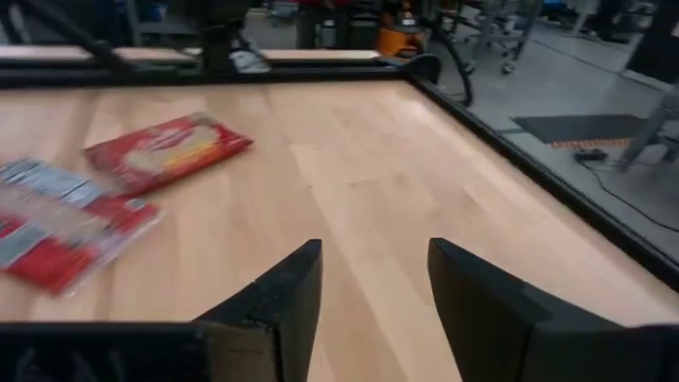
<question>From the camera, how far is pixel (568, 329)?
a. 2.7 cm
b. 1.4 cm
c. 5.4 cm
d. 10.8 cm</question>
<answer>c. 5.4 cm</answer>
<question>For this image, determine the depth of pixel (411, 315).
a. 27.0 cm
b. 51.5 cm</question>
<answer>a. 27.0 cm</answer>
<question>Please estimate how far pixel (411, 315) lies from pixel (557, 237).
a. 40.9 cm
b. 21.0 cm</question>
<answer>b. 21.0 cm</answer>
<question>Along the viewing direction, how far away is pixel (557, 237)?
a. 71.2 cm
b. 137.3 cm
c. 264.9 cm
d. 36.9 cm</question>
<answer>d. 36.9 cm</answer>
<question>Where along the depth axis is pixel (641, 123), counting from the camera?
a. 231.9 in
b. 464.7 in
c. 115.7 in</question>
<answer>c. 115.7 in</answer>
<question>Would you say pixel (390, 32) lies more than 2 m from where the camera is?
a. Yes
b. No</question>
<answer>a. Yes</answer>
